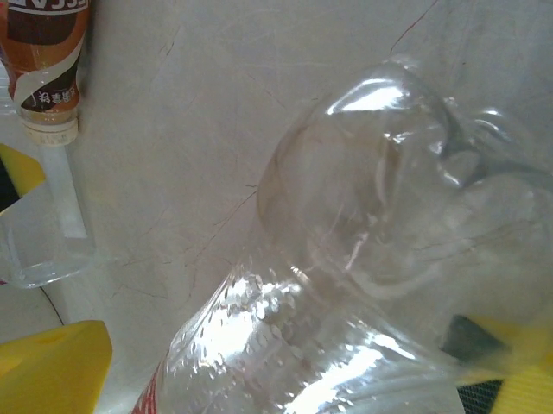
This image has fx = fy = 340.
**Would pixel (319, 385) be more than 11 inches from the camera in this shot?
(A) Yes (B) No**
B

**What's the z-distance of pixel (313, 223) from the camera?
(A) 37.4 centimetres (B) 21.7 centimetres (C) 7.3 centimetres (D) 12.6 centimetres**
D

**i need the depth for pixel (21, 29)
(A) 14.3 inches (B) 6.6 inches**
B

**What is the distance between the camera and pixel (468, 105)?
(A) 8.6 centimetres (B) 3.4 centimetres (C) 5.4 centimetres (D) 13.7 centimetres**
A

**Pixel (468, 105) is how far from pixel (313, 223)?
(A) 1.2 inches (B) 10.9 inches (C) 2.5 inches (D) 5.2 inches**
C

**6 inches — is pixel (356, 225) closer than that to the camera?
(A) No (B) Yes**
B

